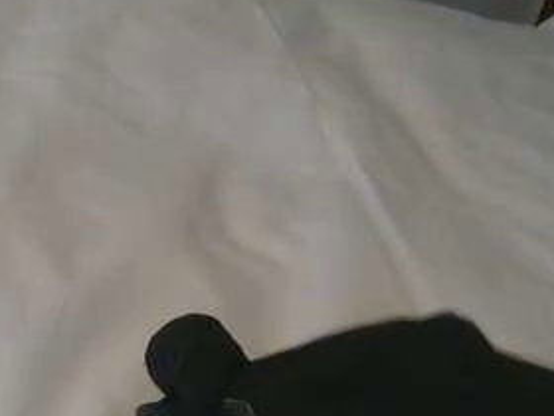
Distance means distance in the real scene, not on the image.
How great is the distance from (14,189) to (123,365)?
0.12 meters

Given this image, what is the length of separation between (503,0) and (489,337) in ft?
11.25

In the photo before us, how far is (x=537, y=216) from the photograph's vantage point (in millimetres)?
499

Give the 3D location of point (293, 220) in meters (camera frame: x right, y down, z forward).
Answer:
(0.007, 0.007, 0.393)

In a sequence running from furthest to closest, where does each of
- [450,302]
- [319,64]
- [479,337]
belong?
[319,64], [450,302], [479,337]

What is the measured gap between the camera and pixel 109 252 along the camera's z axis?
313 millimetres

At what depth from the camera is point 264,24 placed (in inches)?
29.40

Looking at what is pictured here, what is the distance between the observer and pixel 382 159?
0.50 m

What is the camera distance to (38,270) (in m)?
0.29

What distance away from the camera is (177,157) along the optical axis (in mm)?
436

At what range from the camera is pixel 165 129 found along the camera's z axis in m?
0.47

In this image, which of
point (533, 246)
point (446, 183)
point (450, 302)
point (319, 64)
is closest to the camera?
point (450, 302)

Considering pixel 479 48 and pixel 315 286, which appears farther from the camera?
pixel 479 48

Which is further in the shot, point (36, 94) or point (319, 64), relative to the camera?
point (319, 64)

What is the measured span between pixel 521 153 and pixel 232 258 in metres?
0.34

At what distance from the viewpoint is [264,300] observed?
1.045ft

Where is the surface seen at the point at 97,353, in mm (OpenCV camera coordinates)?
(-60, 49, 257)

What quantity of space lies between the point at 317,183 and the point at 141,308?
0.18 m

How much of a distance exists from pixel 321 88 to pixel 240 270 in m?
0.29

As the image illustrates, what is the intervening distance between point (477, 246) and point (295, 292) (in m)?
0.14

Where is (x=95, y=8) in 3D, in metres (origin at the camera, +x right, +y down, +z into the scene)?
(-0.160, -0.177, 0.683)

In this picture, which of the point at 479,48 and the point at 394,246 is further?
the point at 479,48

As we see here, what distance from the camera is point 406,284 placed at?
359 millimetres
